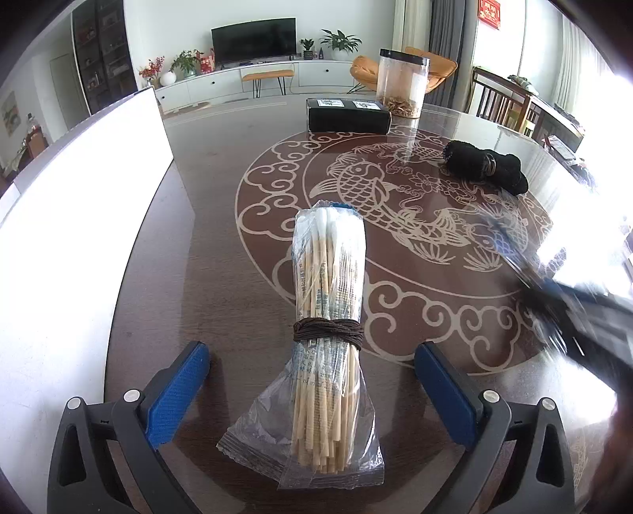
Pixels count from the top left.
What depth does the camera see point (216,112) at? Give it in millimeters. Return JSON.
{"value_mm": 352}
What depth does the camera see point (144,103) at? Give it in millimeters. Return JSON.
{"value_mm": 145}
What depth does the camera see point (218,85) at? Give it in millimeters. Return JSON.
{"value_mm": 1884}
